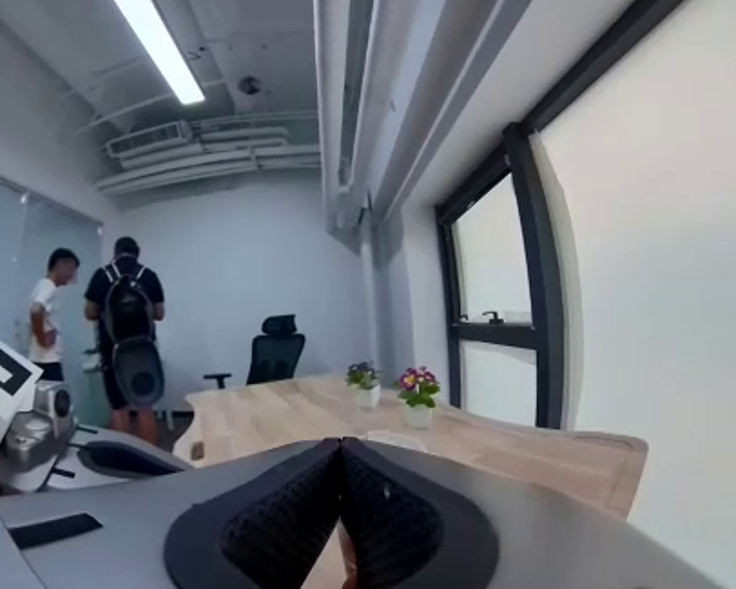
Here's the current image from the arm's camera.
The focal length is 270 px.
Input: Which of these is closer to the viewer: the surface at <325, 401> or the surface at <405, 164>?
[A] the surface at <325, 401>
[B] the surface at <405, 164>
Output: [A] the surface at <325, 401>
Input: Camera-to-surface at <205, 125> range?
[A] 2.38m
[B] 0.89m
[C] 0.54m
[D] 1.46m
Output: [A] 2.38m
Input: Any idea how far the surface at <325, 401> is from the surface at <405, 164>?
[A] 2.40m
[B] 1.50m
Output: [B] 1.50m
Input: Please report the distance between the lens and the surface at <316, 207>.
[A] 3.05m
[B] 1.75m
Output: [A] 3.05m
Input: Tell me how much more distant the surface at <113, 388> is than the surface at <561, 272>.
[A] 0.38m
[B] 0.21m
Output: [A] 0.38m
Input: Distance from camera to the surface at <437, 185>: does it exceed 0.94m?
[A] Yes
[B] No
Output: [A] Yes
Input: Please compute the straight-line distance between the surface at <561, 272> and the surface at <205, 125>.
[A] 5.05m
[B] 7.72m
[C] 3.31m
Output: [C] 3.31m
